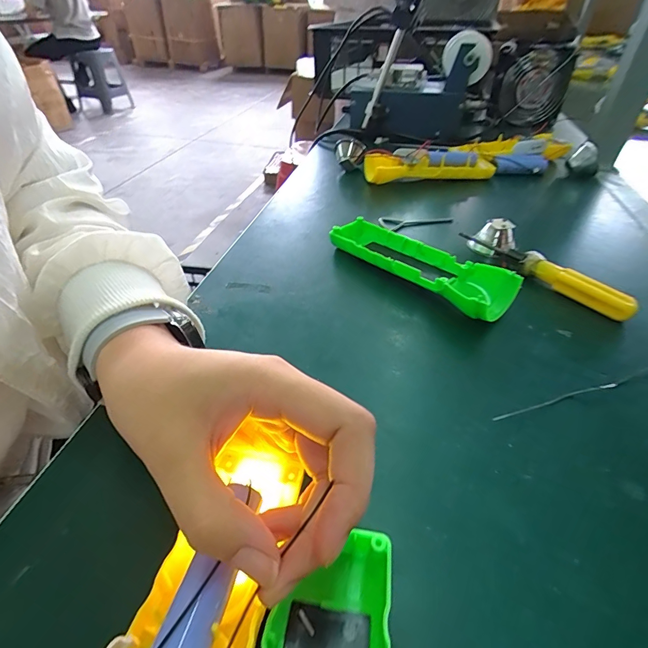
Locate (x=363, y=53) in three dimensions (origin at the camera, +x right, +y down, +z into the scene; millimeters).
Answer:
(85, -591, 849)

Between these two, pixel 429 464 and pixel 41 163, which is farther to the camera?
pixel 41 163

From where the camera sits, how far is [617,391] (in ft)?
0.774

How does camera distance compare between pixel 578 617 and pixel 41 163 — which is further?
pixel 41 163

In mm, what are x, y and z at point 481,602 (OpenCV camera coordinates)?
(62, 110, 154)

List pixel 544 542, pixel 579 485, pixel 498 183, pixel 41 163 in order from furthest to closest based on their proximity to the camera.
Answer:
pixel 498 183
pixel 41 163
pixel 579 485
pixel 544 542

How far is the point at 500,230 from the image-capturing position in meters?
0.351

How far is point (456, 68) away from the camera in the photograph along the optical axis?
1.955ft

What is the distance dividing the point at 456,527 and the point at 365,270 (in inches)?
8.64

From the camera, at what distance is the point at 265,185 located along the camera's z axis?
2438mm

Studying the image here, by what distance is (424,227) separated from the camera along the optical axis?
41.5 centimetres

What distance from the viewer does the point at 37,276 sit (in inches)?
8.08

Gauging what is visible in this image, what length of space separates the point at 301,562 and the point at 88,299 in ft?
0.539

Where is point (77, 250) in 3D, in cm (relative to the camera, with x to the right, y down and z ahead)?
(-13.5, -4.0, 21.2)

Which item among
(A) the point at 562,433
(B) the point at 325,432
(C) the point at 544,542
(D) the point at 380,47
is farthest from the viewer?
(D) the point at 380,47

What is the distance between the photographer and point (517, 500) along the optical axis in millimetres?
185

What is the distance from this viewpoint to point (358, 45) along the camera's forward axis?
854 mm

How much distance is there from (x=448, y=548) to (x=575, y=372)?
5.83 inches

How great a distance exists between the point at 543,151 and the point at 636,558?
52.6cm

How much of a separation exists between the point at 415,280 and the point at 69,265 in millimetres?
230

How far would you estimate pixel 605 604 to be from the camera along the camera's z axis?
0.153m

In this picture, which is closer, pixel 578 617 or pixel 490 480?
pixel 578 617

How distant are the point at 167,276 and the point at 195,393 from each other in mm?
133
